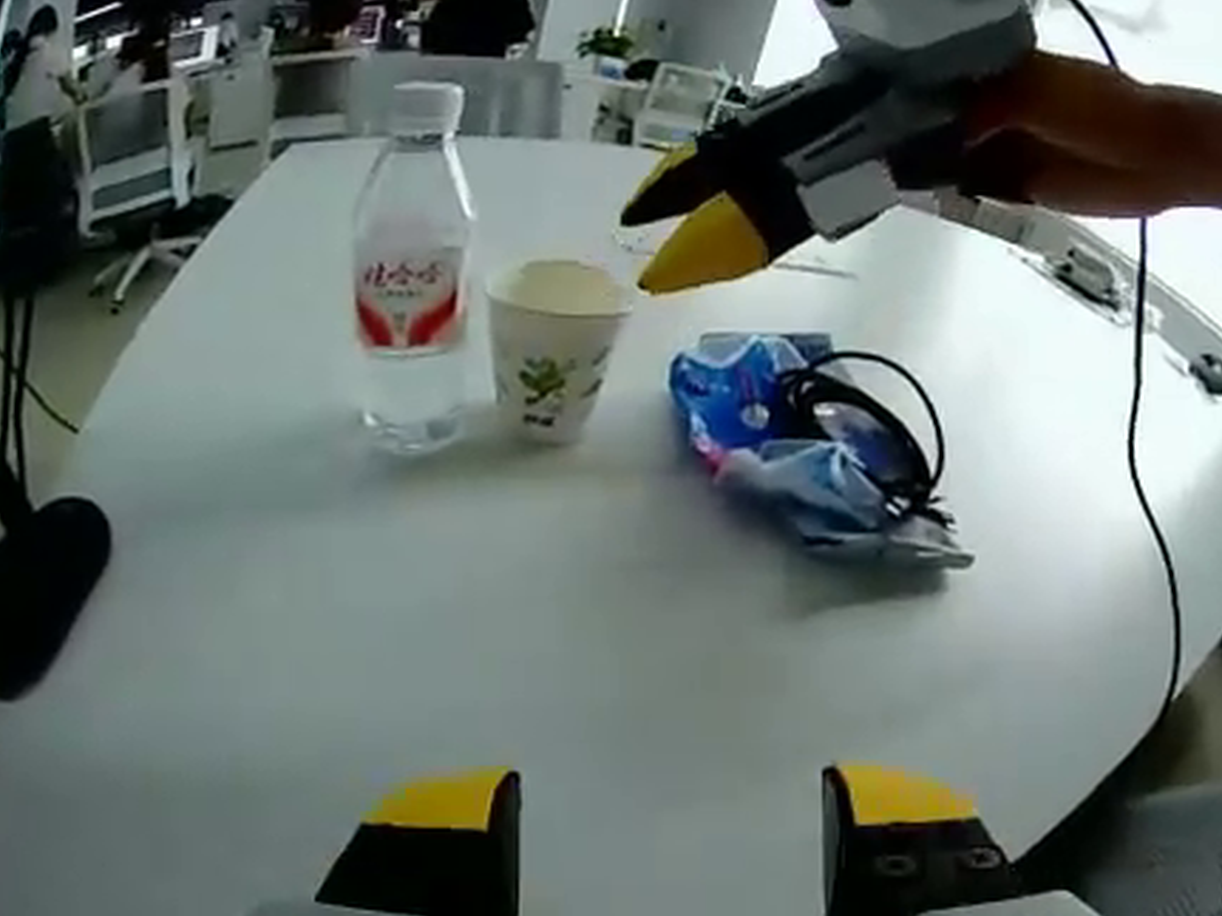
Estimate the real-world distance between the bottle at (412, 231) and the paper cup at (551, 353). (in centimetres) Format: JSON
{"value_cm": 8.6}
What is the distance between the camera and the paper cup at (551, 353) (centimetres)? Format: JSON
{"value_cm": 26.3}
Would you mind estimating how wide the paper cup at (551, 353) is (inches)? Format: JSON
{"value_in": 2.2}
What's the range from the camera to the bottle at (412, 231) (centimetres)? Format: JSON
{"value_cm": 20.2}
